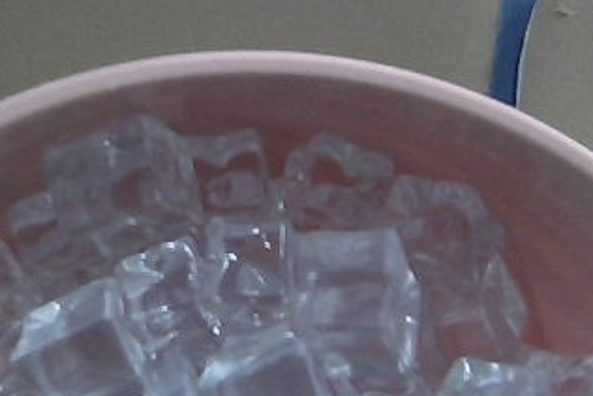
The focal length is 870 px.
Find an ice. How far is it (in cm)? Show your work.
Position in the image: (81, 359)
Endpoints: (22, 375), (131, 334)
Apparent span = sqrt((131 - 22)^2 + (375 - 334)^2) = 116 px
Physical span ≈ 2.3 cm
Depth = focal length * physical span / apparent span = 870 * 2.3 / 116 = 17.2 cm
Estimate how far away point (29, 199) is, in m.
0.17
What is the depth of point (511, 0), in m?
0.24
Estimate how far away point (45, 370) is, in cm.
17.0
